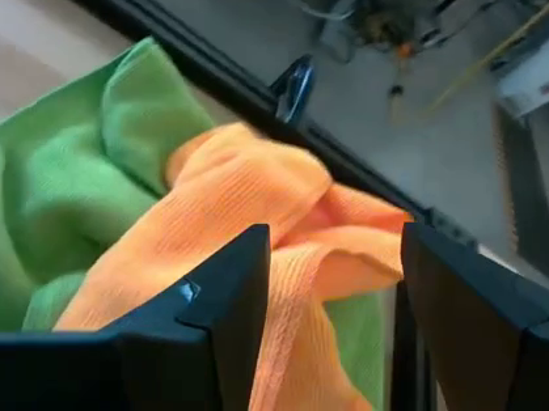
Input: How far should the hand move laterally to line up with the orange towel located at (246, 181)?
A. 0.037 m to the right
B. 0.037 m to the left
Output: B
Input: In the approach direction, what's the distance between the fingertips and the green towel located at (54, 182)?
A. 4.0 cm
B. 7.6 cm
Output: B
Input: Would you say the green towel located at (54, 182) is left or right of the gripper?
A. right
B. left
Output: B
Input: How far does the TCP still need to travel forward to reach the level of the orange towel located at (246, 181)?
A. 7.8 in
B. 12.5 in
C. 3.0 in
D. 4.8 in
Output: C
